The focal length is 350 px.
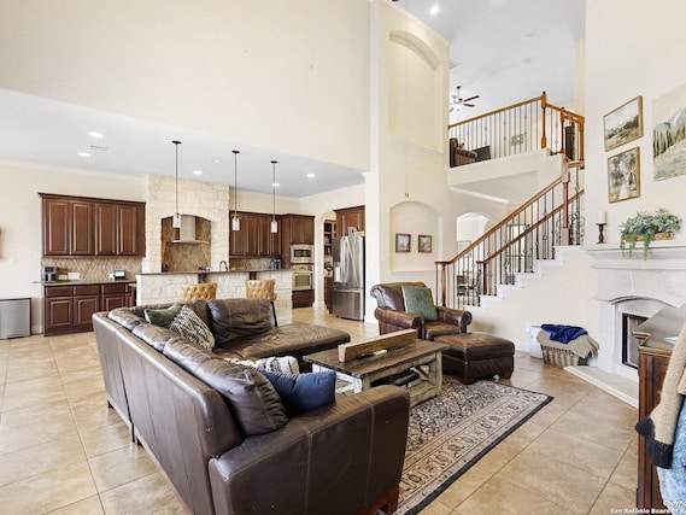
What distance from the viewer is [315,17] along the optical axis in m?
5.77

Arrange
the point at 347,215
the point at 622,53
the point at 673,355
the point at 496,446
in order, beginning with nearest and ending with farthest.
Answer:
the point at 673,355 → the point at 496,446 → the point at 622,53 → the point at 347,215

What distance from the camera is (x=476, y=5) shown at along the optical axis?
6851mm

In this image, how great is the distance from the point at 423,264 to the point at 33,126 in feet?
22.7

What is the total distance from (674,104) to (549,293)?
97.5 inches

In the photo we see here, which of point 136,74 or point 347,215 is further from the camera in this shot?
point 347,215

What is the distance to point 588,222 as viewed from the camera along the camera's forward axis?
436 cm

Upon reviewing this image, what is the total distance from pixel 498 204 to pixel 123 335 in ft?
32.7

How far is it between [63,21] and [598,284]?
673 cm

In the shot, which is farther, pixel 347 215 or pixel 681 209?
pixel 347 215

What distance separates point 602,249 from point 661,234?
0.65 meters

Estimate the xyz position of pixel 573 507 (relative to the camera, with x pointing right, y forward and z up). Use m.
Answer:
(1.22, 1.89, -1.32)

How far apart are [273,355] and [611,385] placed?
335 centimetres

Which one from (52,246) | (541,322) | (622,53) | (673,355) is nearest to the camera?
(673,355)

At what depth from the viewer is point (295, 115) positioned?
5544 millimetres

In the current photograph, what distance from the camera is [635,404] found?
3208 mm

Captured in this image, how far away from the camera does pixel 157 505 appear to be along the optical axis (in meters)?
1.82

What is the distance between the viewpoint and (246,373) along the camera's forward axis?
141 cm

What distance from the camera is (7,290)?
574 cm

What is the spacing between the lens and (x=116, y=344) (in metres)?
2.32

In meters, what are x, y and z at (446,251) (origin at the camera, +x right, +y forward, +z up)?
(2.37, 8.12, 0.14)

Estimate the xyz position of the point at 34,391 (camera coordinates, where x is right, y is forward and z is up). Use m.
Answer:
(-3.09, 3.32, -1.34)

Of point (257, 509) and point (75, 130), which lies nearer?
point (257, 509)
